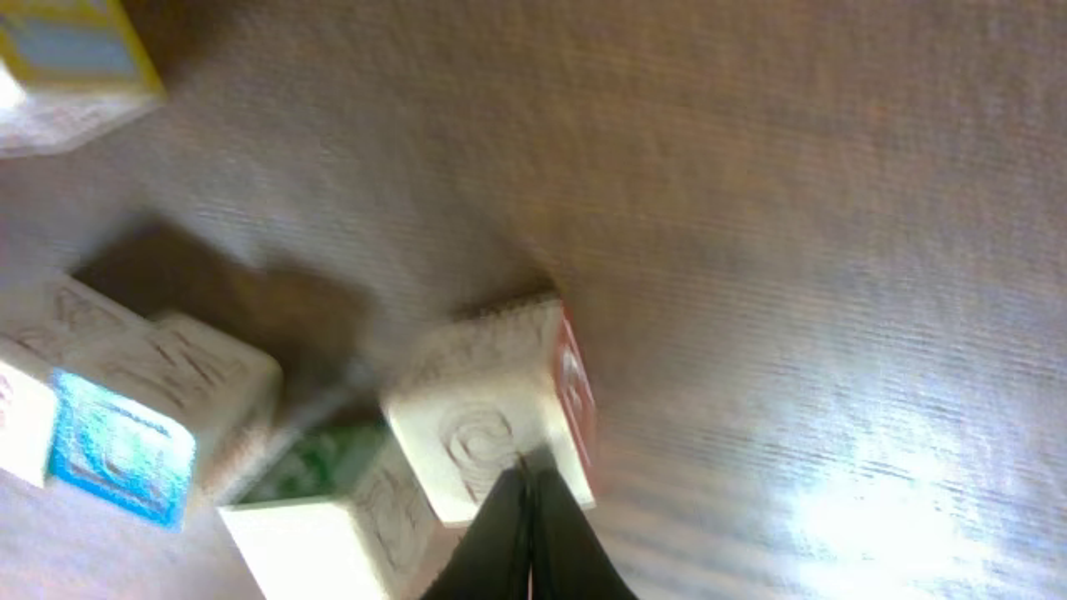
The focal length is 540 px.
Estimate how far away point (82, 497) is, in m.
0.16
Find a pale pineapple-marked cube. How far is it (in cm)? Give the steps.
Pixel: (157, 392)
Edge pixels: (65, 369), (220, 443)
Apparent size = √((220 − 65)² + (443 − 369)²) = 172 px
Physical size ≈ 3.5 cm
Depth = focal length × physical size ÷ apparent size = 540 × 3.5 ÷ 172 = 11.0 cm
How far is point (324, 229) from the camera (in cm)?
11.8
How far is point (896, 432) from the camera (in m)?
0.11
